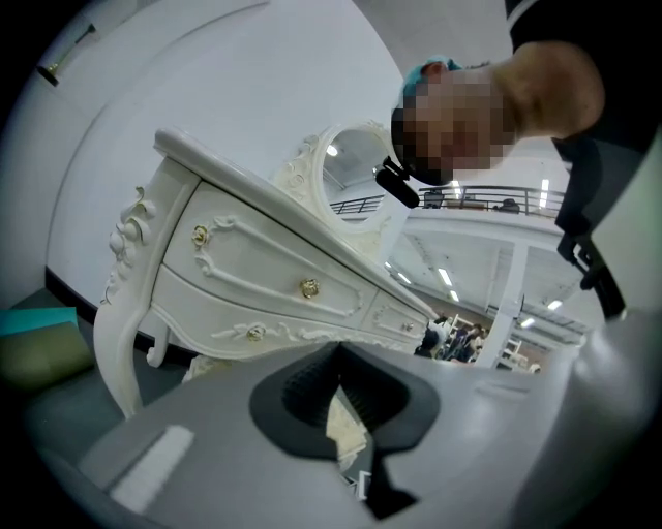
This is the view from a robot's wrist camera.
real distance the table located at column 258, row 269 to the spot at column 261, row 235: 43 millimetres
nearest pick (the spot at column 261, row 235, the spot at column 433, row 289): the spot at column 261, row 235
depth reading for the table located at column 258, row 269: 186 millimetres
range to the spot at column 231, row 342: 183 millimetres
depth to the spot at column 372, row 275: 320 millimetres
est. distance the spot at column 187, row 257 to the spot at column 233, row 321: 100 millimetres
